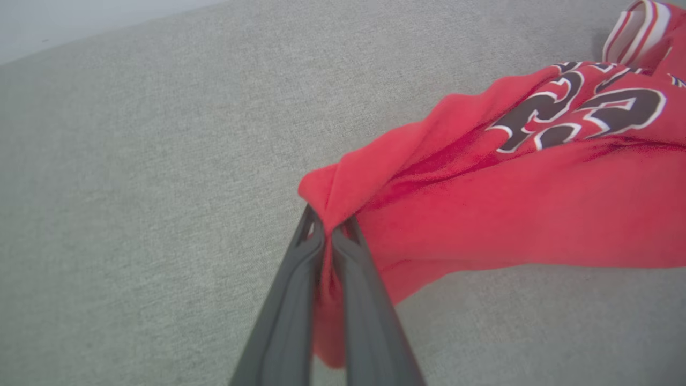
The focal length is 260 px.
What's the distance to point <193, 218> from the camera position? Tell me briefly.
Somewhere near 18.1 cm.
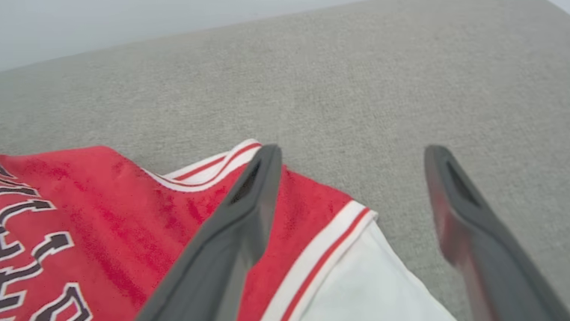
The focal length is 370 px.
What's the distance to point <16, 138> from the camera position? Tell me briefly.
Somewhere near 35.2 cm.
